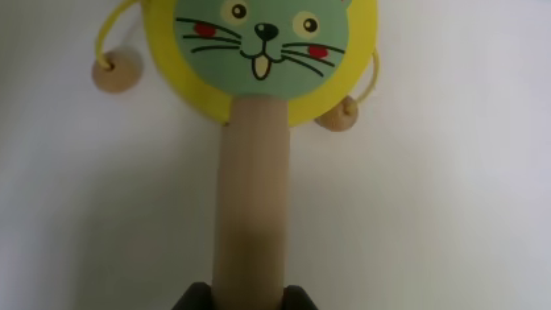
### Distance of the white shelf at column 510, row 180 relative to the rattle drum at column 260, row 23? Answer in cm. Number only.
10.9

### What depth does the camera see the white shelf at column 510, row 180 at? Answer in cm. Number only.
15.4

### What distance separates the rattle drum at column 260, row 23 from the camera? Answer in cm. Number only.
9.4

### Let me know how far beyond the spot at column 218, row 284 the spot at column 46, row 296 sits along the viewing direction. Answer in cm. Number only.
2.0

### depth from camera for the spot at column 91, row 3
Answer in cm. Number only.
12.6

